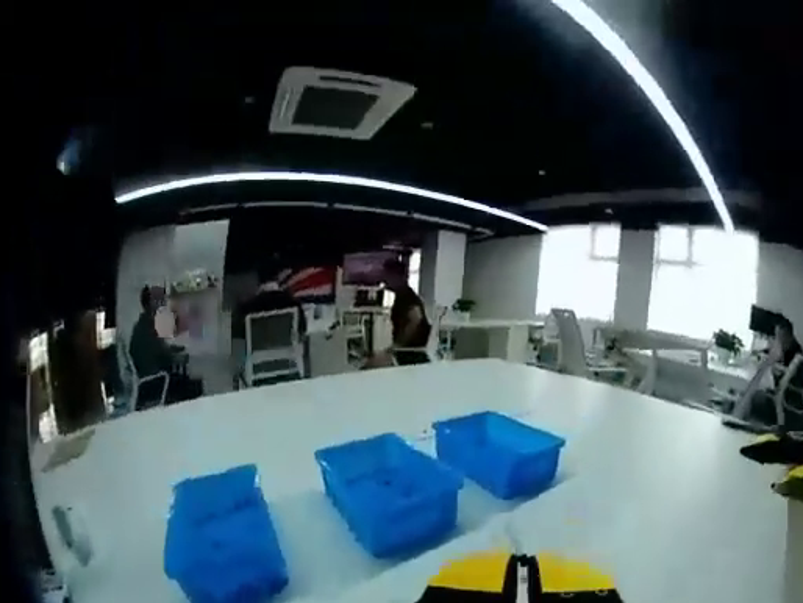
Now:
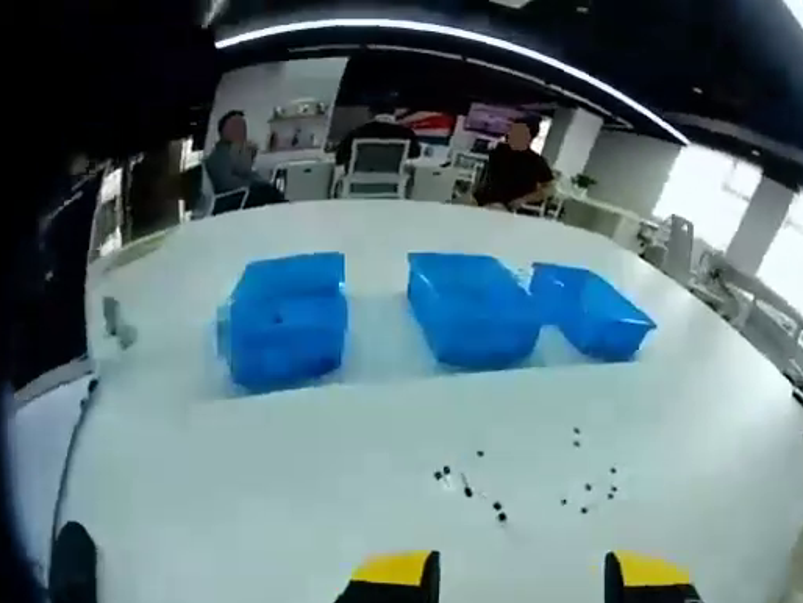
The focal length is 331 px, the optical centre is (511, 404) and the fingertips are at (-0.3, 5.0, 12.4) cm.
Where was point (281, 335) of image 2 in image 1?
[224, 562]
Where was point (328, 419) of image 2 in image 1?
out of view
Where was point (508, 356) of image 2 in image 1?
[438, 532]
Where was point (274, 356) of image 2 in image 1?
[223, 583]
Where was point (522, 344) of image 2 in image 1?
[446, 515]
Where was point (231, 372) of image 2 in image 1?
[188, 598]
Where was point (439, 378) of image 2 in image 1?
[382, 575]
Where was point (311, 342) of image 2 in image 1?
[253, 565]
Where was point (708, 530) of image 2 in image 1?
[689, 600]
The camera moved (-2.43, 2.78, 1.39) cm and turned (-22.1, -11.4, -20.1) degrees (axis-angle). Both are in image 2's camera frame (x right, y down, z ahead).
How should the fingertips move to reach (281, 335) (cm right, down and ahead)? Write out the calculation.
Same point in image 1: (224, 562)
Lens distortion: too large to triangulate
Depth by eye ~ 21.3 cm
Right of the camera ~ -18.4 cm
Down from the camera ~ -5.6 cm
From the fingertips = (right, down, depth) - fingertips = (-18.4, -5.6, 21.3) - (-0.3, 5.0, 12.4) = (-18.1, -10.6, 8.9) cm
Would the fingertips close on that exact spot? no
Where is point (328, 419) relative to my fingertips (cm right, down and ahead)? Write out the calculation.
Same point in image 1: out of view, so can't triangulate
Depth by eye ~ 22.4 cm
Right of the camera ~ -13.9 cm
Down from the camera ~ 1.1 cm
From the fingertips = (right, down, depth) - fingertips = (-13.9, 1.1, 22.4) - (-0.3, 5.0, 12.4) = (-13.6, -3.9, 10.0) cm
Would the fingertips close on that exact spot? no
